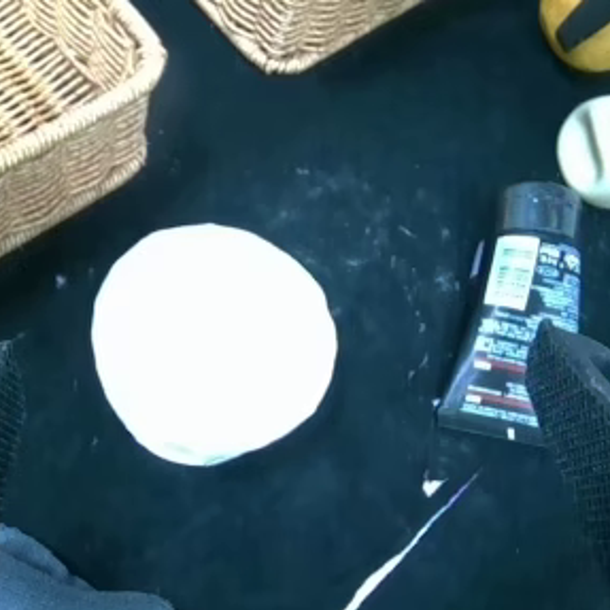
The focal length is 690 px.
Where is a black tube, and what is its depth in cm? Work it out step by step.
Location: (526, 277)
Endpoints: (492, 435), (553, 183)
Apparent size = sqrt((553 - 492)**2 + (435 - 183)**2) = 259 px
Actual size ~ 12.9 cm
Depth = focal length * actual size / apparent size = 690 * 12.9 / 259 = 34.4 cm
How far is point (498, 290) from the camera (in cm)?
33.7
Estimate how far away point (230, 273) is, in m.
0.30
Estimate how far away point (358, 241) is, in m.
0.36
